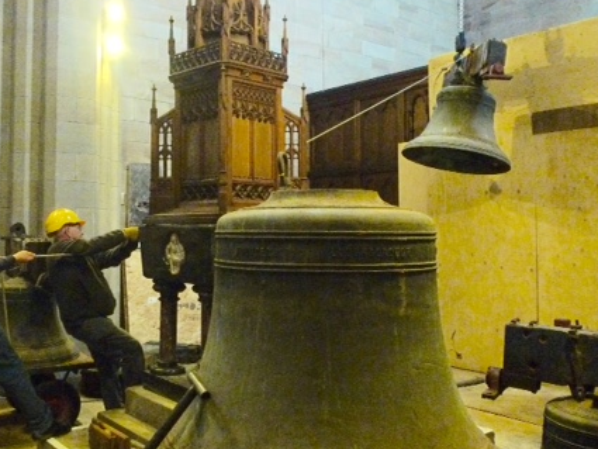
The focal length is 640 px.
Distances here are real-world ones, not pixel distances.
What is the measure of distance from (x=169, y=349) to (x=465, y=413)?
2303 mm

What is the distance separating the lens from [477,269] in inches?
196

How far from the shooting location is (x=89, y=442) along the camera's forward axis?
10.9 feet

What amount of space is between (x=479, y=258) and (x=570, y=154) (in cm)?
100

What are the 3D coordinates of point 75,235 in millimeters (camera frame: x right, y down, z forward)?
(-1636, 83, 4591)

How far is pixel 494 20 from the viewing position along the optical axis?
11015 mm

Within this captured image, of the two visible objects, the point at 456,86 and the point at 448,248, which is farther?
the point at 448,248

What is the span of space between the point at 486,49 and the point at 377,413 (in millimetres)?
2029

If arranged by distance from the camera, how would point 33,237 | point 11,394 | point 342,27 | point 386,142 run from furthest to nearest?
1. point 342,27
2. point 386,142
3. point 33,237
4. point 11,394

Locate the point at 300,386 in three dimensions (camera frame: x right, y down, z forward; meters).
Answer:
(0.00, 0.38, 1.52)

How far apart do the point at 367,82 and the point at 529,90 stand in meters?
3.15

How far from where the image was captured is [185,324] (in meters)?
6.51

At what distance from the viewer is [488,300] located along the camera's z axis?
492 centimetres

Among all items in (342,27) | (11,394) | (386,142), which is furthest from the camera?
(342,27)

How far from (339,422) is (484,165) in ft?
7.22

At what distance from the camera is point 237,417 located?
5.09 feet

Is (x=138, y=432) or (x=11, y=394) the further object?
(x=11, y=394)

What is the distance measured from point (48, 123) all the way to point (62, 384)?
2.51 metres

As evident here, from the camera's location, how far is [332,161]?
26.9ft

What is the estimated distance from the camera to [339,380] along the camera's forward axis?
1.52 m

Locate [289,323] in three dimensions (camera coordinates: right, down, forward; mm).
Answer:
(-25, 236, 1555)

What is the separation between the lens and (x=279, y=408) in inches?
59.7

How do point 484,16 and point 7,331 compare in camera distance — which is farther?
point 484,16
